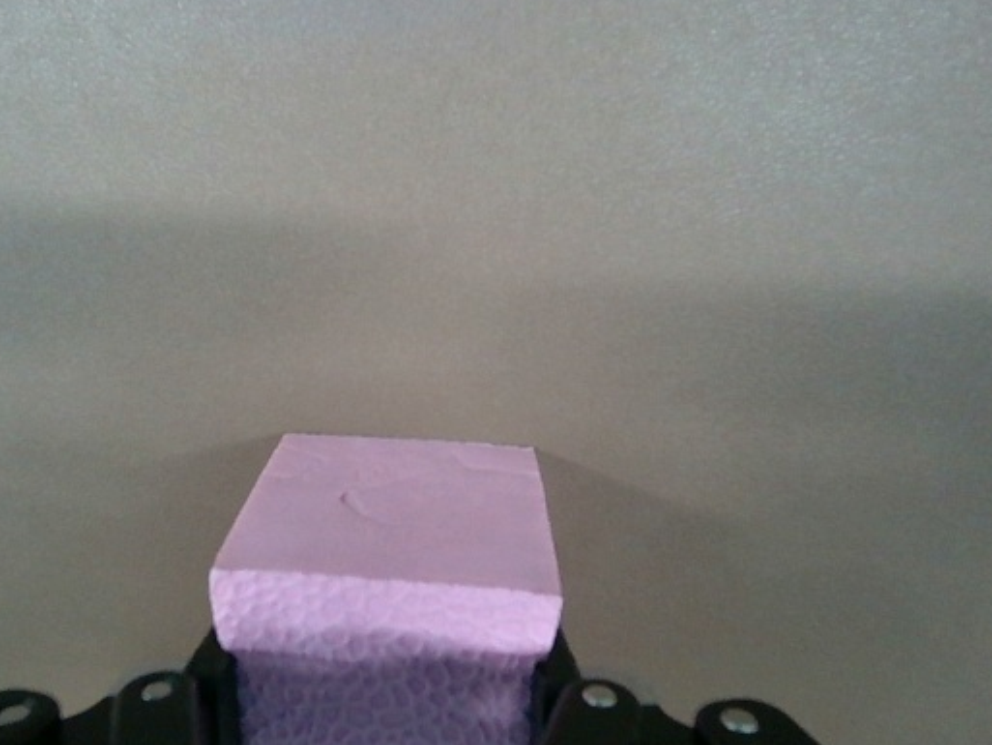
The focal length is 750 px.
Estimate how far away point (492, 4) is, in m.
0.154
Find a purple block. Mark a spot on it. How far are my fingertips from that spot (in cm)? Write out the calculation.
Where the fingertips would meet: pixel (392, 649), depth ≈ 16.4 cm
Purple block: pixel (387, 595), depth ≈ 12.4 cm
Ahead = object depth - fingertip depth = 12.4 - 16.4 = -4.0 cm
Right of the fingertips ≈ 0.2 cm
Down from the fingertips ≈ -2.4 cm
Straight-line distance = √(ahead² + right² + down²) = √((-4.0)² + 0.2² + (-2.4)²) = 4.7 cm
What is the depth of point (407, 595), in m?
0.124
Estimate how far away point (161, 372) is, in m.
0.178
